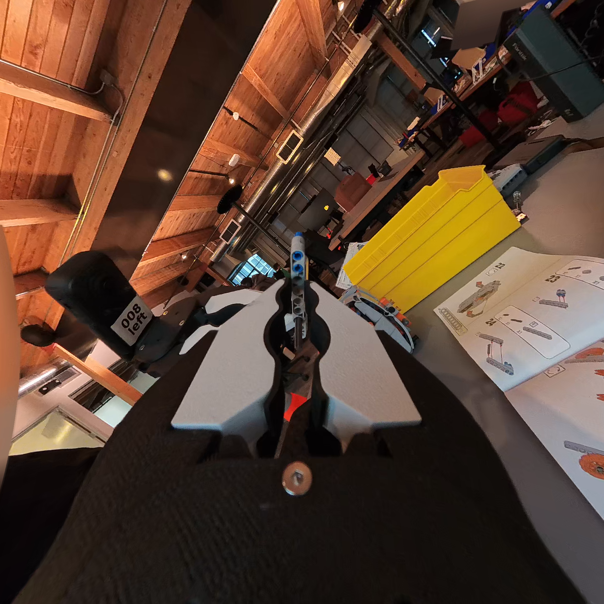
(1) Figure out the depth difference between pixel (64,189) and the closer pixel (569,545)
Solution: 2.86 m
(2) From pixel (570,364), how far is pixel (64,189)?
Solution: 4.34 m
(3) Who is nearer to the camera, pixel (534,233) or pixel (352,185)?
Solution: pixel (534,233)
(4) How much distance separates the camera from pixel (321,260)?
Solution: 2.34 m
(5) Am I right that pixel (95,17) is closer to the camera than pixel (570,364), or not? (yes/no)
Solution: no
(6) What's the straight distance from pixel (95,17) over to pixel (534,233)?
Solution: 3.54 m
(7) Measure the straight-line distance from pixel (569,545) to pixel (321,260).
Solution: 2.27 m
